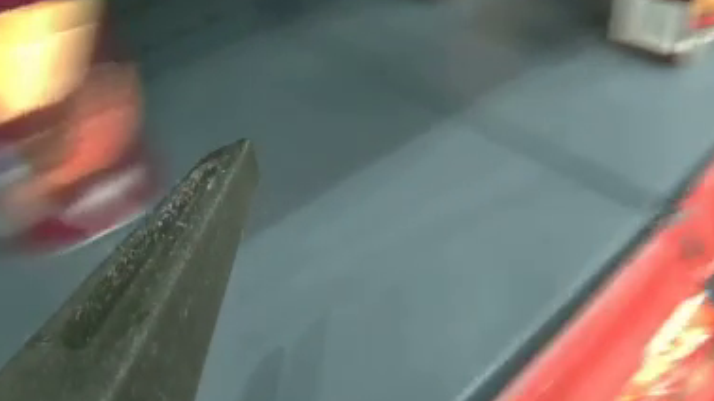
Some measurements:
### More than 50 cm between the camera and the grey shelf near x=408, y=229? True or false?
false

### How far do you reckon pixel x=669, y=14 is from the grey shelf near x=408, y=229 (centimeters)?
20.0

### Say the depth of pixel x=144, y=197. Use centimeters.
30.3

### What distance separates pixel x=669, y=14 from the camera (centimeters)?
32.8

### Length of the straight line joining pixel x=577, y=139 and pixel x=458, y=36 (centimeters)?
12.5

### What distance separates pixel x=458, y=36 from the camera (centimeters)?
39.6

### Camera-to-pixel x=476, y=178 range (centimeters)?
29.3

